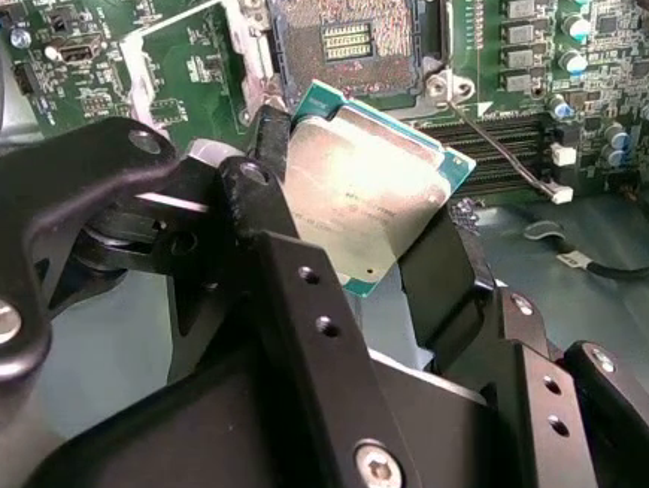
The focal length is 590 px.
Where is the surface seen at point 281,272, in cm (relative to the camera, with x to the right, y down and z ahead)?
(-0.6, 0.4, 8.5)

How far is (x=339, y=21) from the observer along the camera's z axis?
0.23 meters

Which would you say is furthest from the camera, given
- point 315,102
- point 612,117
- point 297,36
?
point 612,117

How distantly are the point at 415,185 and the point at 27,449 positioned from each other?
0.344 ft

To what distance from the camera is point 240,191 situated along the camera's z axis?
106 mm

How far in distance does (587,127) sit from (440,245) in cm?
16.0

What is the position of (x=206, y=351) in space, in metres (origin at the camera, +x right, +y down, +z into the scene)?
(-0.019, 0.017, 0.096)

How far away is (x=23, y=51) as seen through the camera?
24.3 cm

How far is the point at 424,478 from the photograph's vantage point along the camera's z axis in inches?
2.96

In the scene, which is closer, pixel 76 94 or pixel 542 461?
pixel 542 461

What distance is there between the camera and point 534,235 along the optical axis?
273mm

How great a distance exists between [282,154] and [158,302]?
0.538ft

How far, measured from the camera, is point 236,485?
6.3 centimetres

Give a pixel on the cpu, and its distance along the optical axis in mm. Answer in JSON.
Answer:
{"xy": [363, 184], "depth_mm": 144}

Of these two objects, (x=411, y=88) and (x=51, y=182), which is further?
(x=411, y=88)

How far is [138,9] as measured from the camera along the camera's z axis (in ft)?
0.76

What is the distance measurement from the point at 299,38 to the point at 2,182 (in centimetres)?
17.6

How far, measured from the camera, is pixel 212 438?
6.7cm
